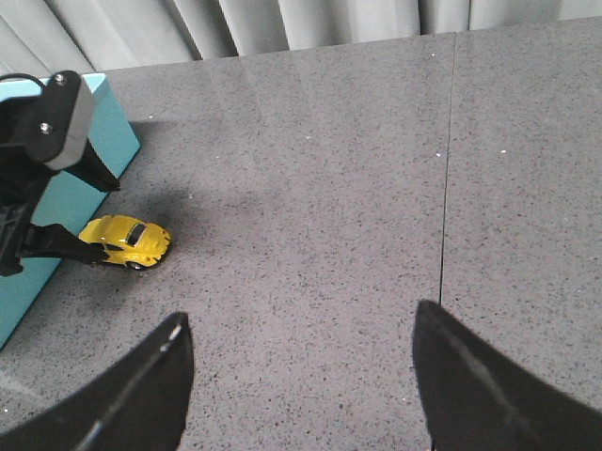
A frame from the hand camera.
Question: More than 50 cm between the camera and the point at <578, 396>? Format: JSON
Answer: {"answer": false}

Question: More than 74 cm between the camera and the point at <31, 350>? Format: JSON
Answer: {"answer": false}

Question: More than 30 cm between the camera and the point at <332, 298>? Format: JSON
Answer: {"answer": true}

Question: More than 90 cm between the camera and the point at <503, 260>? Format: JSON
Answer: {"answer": false}

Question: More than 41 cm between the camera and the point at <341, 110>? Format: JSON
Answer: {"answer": true}

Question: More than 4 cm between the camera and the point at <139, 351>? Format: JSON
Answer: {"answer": true}

